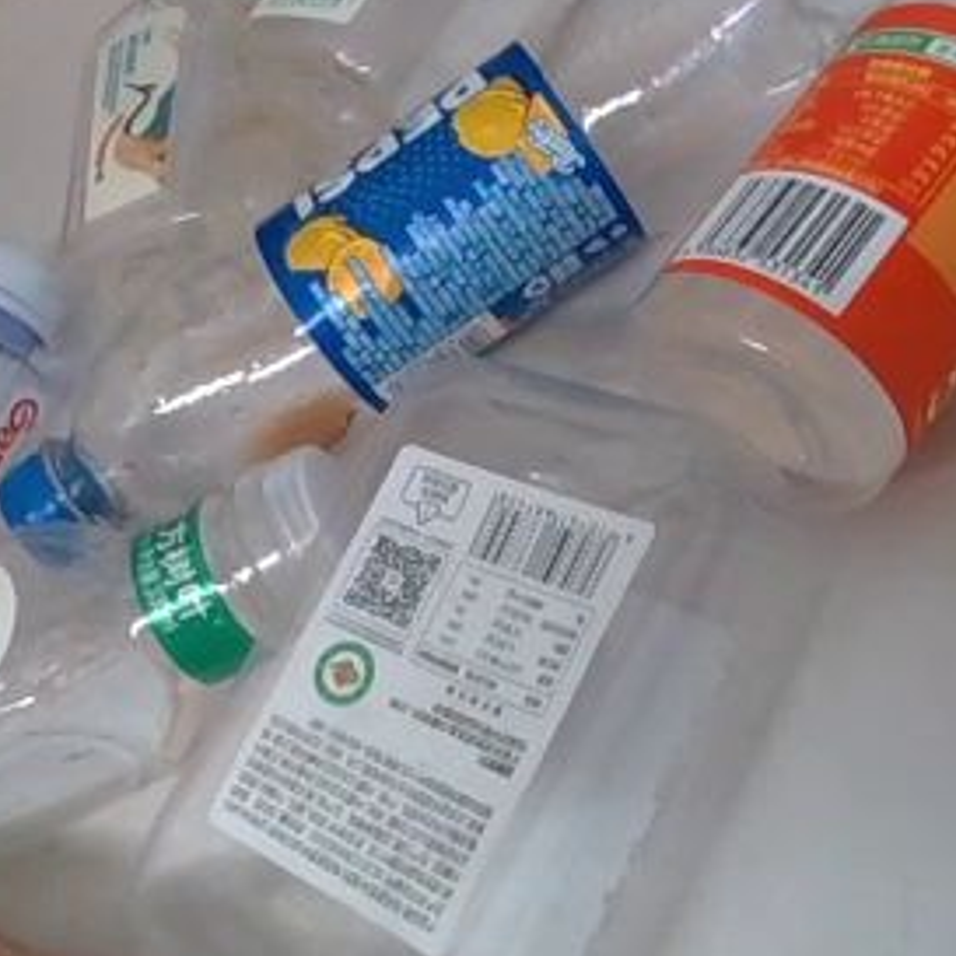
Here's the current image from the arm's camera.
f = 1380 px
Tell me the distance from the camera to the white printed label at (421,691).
I'd estimate 10.0 inches.
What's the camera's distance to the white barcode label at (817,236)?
The depth is 9.6 inches.
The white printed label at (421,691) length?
That's around 3.2 inches.
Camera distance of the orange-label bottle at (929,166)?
Roughly 9.7 inches from the viewpoint.
